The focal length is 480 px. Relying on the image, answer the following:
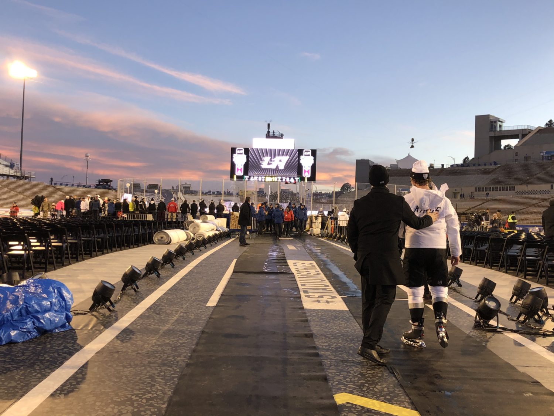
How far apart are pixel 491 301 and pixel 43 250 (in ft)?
29.1

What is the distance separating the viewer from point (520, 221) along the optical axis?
47.1m

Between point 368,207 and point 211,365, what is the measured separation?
199 cm

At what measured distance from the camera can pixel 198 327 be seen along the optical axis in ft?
17.9

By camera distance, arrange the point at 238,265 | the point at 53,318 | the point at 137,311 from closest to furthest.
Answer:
1. the point at 53,318
2. the point at 137,311
3. the point at 238,265

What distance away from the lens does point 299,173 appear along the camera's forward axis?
3856 cm

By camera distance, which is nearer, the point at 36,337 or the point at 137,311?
the point at 36,337

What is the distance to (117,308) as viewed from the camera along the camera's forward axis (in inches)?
252

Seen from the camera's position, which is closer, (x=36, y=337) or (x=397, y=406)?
(x=397, y=406)

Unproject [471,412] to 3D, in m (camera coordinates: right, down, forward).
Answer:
(1.34, 1.41, 3.32)

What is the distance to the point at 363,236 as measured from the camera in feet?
14.8

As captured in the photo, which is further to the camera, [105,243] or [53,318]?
[105,243]

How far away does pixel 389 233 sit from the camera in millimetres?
4418

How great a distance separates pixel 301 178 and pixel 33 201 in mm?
19508

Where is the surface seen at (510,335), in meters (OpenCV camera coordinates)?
(2.71, 1.47, 5.57)

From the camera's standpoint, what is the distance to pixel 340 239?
23797 mm

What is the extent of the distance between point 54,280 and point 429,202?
4.30 metres

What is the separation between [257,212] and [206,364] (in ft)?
77.4

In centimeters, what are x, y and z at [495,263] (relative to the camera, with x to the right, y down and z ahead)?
(638, 162, 1398)

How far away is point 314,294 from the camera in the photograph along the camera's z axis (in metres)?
7.77

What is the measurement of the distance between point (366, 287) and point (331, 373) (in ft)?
3.00

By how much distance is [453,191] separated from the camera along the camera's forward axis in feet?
228

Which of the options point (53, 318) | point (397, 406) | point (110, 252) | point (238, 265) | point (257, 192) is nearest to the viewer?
point (397, 406)
